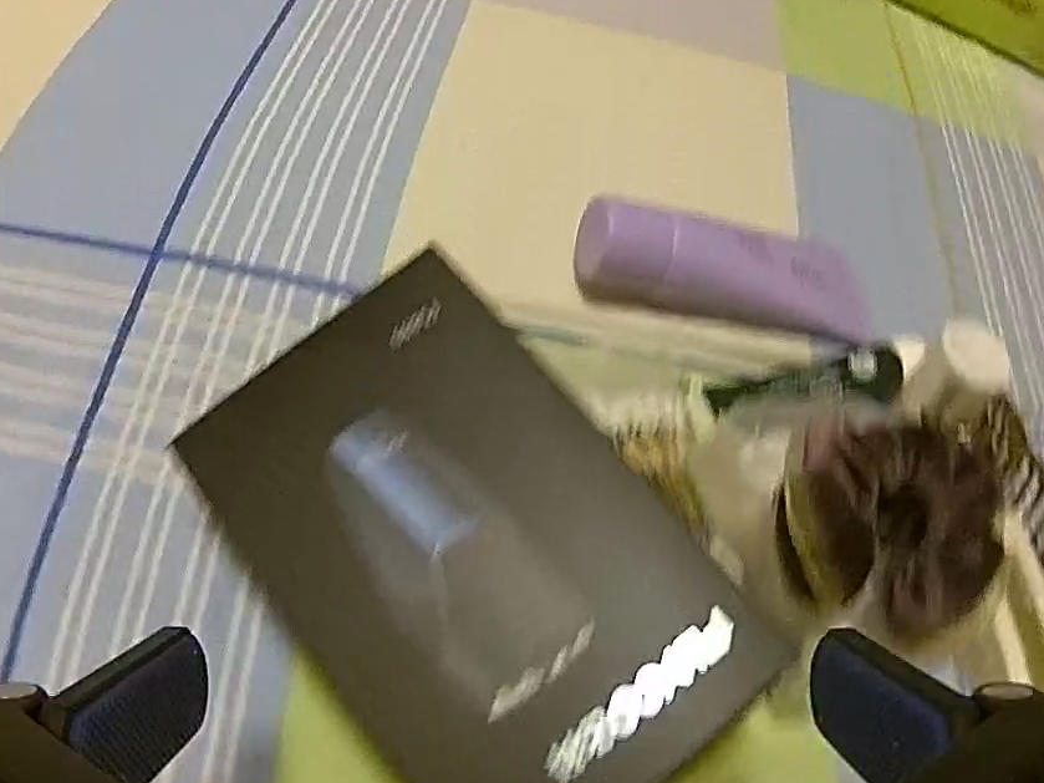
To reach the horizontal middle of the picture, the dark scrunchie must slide left.
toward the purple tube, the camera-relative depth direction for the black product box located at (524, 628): farther
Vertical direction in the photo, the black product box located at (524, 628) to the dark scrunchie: up.
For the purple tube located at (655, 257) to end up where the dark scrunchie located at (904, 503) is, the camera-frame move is 1.9 inches right, 2.7 inches down and 3.0 inches back.
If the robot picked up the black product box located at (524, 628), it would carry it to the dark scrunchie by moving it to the right in the frame.
